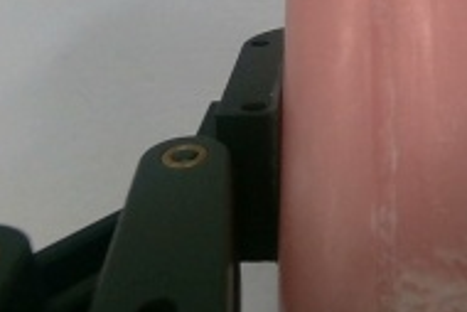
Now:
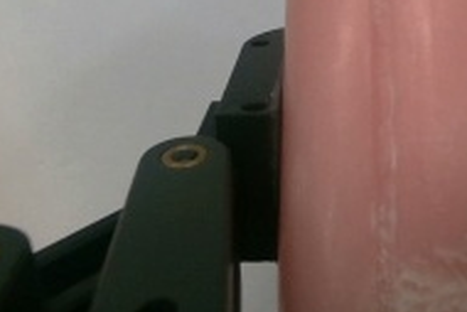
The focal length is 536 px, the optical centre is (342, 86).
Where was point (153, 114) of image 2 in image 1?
out of view
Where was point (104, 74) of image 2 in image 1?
out of view
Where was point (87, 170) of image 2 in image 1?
out of view
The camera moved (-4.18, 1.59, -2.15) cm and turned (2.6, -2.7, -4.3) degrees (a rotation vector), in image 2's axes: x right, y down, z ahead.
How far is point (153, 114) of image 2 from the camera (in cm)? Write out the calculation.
Match in image 1: out of view, so can't triangulate
Depth ≈ 17.7 cm
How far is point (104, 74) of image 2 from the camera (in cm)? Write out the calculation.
Match in image 1: out of view, so can't triangulate
Depth ≈ 18.1 cm
